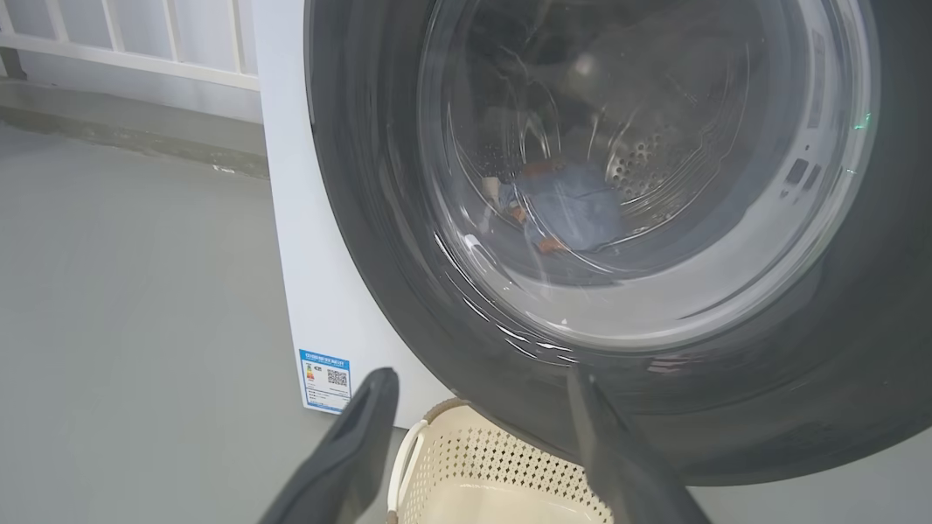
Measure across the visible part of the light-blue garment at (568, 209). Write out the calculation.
Actual size ≈ 10.5 cm
Edges: (525, 222), (618, 196)
Size in the image = √((618 − 525)² + (222 − 196)²) = 97 px
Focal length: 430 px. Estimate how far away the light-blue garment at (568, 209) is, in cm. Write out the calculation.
Distance from the camera = focal length × actual size / size in the image = 430 × 10.5 / 97 = 46.5 cm
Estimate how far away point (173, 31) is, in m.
1.039
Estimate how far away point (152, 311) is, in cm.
71.4
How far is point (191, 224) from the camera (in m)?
0.927
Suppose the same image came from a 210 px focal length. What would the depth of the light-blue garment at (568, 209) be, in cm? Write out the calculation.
Distance from the camera = focal length × actual size / size in the image = 210 × 10.5 / 97 = 22.7 cm
